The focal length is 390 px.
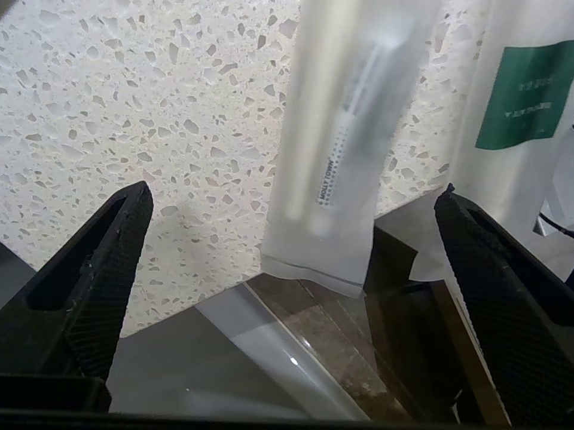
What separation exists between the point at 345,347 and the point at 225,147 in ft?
1.637

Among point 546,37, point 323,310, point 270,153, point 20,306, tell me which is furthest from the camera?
point 323,310

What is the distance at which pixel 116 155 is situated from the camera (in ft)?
0.451

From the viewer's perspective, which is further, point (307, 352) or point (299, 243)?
point (307, 352)

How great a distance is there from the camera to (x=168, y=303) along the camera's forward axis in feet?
0.581

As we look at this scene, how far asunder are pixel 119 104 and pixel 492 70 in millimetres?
113

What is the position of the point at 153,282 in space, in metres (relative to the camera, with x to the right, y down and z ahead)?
(-0.060, 0.030, 0.170)

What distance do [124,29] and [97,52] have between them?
1.2 centimetres

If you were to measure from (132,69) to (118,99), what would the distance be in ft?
0.038

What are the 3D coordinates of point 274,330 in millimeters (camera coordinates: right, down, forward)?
(-18, 158, 530)

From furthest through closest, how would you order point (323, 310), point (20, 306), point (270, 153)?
point (323, 310) > point (270, 153) > point (20, 306)

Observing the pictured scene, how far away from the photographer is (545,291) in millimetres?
99

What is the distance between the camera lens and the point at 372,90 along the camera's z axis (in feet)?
0.368

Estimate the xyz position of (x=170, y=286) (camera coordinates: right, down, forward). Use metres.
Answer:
(-0.053, 0.032, 0.172)

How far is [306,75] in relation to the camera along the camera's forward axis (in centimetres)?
11.6

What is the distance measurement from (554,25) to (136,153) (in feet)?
0.428

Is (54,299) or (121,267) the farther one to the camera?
(121,267)

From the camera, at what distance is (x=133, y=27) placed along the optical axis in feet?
0.377

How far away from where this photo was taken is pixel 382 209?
5.89 inches

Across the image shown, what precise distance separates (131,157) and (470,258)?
0.117 meters

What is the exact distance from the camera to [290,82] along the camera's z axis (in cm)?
12.1

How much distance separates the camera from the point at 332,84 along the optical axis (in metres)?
0.114

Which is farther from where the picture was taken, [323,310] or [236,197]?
[323,310]
